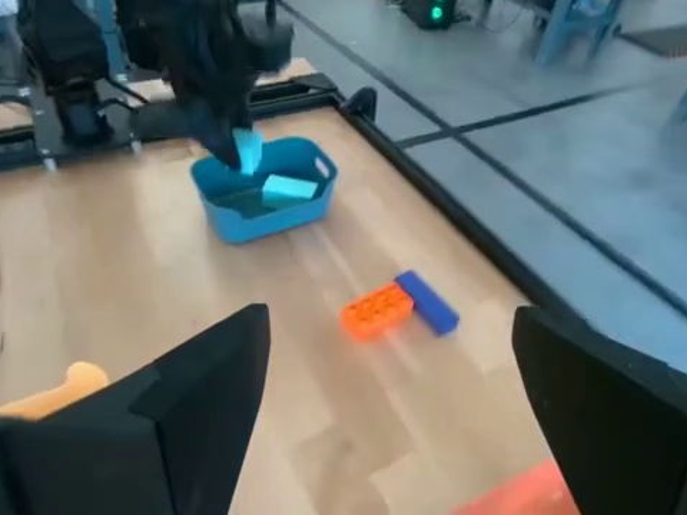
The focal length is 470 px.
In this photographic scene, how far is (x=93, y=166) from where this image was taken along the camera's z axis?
0.59 meters

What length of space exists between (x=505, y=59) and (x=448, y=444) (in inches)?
127.79

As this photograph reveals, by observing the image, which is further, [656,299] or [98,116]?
[656,299]

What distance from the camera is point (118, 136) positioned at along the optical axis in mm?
609

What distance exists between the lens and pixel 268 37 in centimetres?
36.7

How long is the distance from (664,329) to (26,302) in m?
1.76

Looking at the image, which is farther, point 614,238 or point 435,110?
point 435,110

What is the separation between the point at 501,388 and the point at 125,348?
1.115ft

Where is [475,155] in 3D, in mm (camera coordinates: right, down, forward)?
(631, -489, 2188)

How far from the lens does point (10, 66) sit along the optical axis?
2.08 metres

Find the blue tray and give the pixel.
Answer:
(262,208)

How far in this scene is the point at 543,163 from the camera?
85.58 inches

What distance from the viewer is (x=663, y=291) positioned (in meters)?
1.64

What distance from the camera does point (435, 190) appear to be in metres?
0.59

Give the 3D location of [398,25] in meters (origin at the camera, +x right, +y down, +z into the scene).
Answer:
(0.408, -1.728, 3.382)

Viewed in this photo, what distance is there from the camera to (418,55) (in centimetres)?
302.2

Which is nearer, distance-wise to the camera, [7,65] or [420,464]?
[420,464]

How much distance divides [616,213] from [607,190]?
0.536 feet
